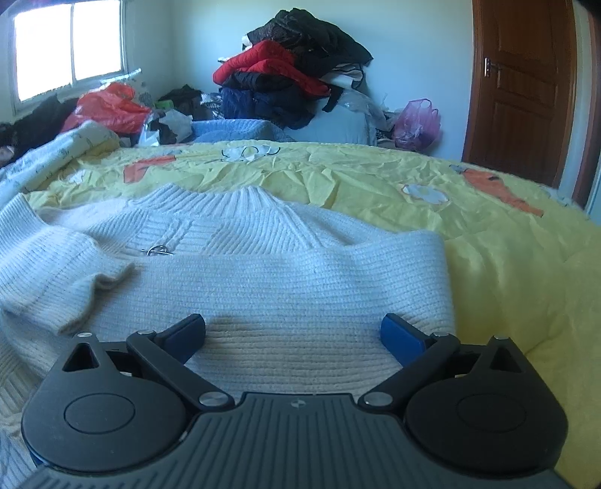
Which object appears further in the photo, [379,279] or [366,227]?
[366,227]

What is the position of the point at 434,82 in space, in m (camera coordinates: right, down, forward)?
(0.964, -1.181, 1.531)

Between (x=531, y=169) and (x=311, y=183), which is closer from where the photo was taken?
(x=311, y=183)

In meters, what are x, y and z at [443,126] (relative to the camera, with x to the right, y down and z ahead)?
(1.051, -0.895, 1.674)

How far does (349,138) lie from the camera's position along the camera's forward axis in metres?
1.454

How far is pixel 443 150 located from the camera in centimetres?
176.7

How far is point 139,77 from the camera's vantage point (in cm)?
168.7

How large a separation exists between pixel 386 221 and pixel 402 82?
6.285 feet

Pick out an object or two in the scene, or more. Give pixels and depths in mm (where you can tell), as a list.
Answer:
- brown door (522, 87)
- pink bag (417, 124): 1504 mm
- rolled white quilt (56, 154)
- white knitted sweater (263, 271): 181 mm
- yellow bedspread (507, 263): 192 mm
- red bag (109, 109): 674 mm

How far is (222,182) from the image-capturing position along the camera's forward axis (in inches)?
13.37

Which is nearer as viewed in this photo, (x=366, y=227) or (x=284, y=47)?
(x=366, y=227)

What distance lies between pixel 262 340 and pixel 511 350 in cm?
11.5

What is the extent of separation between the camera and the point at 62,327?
0.127m

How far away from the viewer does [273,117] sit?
4.444 feet

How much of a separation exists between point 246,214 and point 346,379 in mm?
174

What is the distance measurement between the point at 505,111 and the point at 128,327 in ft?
7.376

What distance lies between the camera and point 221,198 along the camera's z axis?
0.287 metres

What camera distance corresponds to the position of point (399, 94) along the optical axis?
167.8 cm
